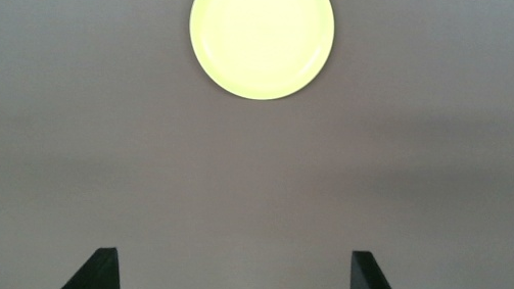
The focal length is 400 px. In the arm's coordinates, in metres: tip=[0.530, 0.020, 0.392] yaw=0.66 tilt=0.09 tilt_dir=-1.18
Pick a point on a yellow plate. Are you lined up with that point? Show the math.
Yellow plate: at (261, 15)
Spot straight below the gripper: (261, 101)
Offset right in the picture ≈ 0.001 m
Offset up in the picture ≈ 0.116 m
Picture right, in the arm's axes = (cos(yaw), sin(yaw)) = (cos(0.66), sin(0.66)) = (0.790, 0.613)
Picture up, in the arm's axes = (-sin(yaw), cos(yaw)) = (-0.613, 0.790)
Move = offset right · picture right + offset up · picture up = 0.001 · (0.790, 0.613) + 0.116 · (-0.613, 0.790) = (-0.070, 0.092) m
Goal = tip + move = (0.530, 0.020) + (-0.070, 0.092) = (0.460, 0.112) m
Distance to move = √((-0.070)² + 0.092²) = 0.116 m
Lined up (within 0.02 m)? 0.116 ≥ 0.02, so no
